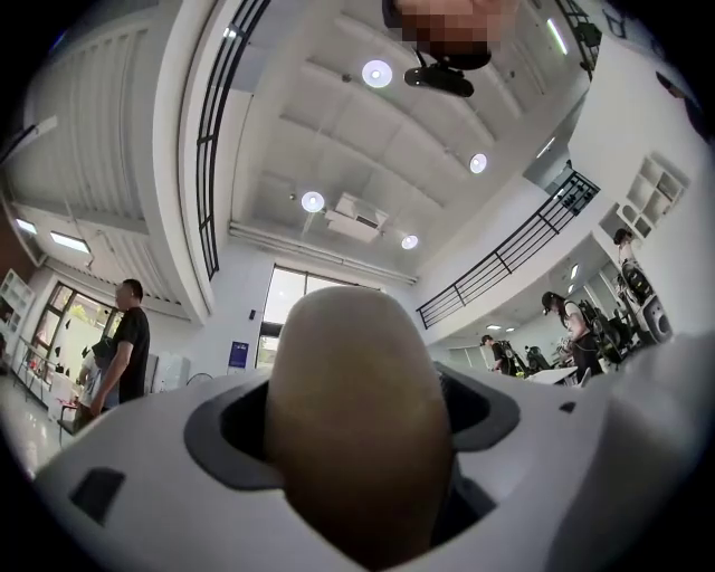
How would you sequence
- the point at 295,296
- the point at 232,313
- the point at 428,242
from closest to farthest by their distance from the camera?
1. the point at 232,313
2. the point at 295,296
3. the point at 428,242

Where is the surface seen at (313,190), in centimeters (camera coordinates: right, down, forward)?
(-96.4, -222.0, 359.9)

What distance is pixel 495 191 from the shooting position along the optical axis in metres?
3.12

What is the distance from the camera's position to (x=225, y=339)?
215.4 cm

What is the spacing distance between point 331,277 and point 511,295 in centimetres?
407.7

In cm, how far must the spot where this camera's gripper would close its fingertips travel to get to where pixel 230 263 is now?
371.8

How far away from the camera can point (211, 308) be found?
83.82 inches

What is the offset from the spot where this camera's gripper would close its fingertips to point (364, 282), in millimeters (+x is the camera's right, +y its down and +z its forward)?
(264, -135, 4407)

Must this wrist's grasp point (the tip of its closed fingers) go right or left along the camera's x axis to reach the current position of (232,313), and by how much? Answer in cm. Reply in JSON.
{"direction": "left", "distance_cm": 202.8}

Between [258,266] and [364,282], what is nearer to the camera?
[258,266]

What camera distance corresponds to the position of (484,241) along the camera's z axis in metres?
3.36

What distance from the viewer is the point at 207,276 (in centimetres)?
181.3

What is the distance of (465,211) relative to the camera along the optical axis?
3.83m

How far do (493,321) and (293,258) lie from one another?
521.4 centimetres

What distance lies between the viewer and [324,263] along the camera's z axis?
408.3 centimetres

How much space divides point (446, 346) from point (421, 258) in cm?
281.5

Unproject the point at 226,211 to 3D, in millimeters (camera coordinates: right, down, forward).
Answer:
(-2354, -1351, 2520)

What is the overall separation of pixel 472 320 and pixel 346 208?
3.71m

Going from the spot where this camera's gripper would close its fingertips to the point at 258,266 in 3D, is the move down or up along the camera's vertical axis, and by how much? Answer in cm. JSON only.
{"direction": "up", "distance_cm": 43.8}

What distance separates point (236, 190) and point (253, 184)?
57.6cm

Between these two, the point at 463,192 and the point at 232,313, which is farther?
the point at 463,192

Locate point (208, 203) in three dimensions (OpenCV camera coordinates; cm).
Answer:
(-194.0, -108.1, 169.5)

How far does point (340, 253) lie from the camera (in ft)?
14.18

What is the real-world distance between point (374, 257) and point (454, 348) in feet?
12.34

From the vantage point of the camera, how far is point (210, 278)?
7.872 feet

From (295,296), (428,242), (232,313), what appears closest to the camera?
(232,313)
